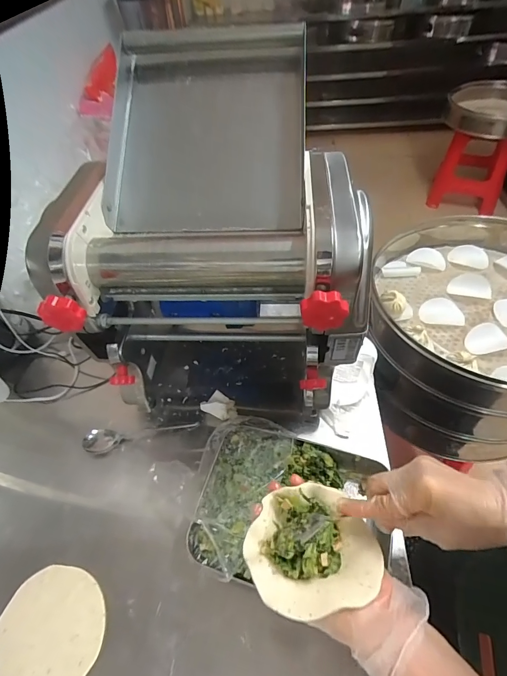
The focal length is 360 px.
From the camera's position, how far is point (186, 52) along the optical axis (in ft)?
1.66

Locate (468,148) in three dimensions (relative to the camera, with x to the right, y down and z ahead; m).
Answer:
(1.210, -1.067, 2.034)

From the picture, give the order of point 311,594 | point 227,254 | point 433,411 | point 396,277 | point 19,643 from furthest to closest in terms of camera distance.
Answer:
1. point 396,277
2. point 433,411
3. point 19,643
4. point 227,254
5. point 311,594

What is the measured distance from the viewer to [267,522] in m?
0.36

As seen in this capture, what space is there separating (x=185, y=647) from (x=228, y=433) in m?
0.26

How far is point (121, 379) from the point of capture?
1.673 ft

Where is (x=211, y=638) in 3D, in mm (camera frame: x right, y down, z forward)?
(-51, 366, 440)

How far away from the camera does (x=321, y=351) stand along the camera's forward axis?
47.7 cm

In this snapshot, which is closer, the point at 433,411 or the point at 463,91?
the point at 433,411

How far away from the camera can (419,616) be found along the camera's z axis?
0.29m

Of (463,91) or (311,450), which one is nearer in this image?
(311,450)

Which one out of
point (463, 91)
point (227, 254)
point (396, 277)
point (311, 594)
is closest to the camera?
point (311, 594)

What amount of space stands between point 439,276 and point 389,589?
798mm

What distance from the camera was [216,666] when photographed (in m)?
0.42

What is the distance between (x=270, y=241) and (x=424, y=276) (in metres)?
0.67

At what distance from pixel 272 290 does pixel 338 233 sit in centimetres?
10.1

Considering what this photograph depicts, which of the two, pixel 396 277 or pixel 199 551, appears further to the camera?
pixel 396 277

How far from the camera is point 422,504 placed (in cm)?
31.4

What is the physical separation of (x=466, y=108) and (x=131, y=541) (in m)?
2.37

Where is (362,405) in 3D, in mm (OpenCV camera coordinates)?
(184, 114, 612)

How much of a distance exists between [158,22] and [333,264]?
1.51 meters

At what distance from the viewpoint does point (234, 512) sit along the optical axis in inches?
18.93

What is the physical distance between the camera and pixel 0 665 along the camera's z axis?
43.2 cm
